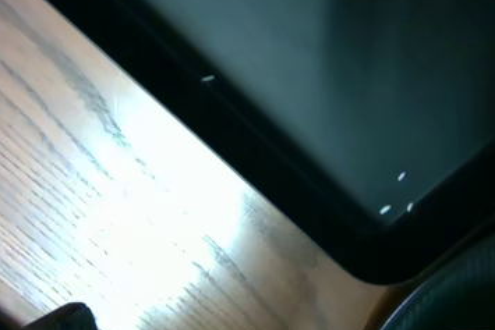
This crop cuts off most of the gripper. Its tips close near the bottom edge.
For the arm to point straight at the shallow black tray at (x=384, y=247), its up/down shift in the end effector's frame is 7.9 cm down.
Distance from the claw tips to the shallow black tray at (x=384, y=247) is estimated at 16.2 cm.
